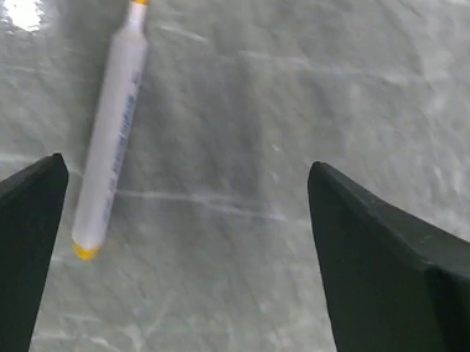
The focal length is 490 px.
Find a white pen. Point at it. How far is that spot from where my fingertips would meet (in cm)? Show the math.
Where the fingertips would meet: at (187, 171), depth ≈ 14.9 cm
White pen: at (113, 128), depth ≈ 18.6 cm
Forward = object depth - fingertip depth = 18.6 - 14.9 = 3.7 cm
Right of the fingertips ≈ -3.0 cm
Down from the fingertips ≈ -1.2 cm
Total distance = √(forward² + right² + down²) = √(3.7² + (-3.0)² + (-1.2)²) = 4.9 cm
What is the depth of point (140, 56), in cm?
18.1
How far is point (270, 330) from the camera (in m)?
0.236
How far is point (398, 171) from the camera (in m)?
0.217
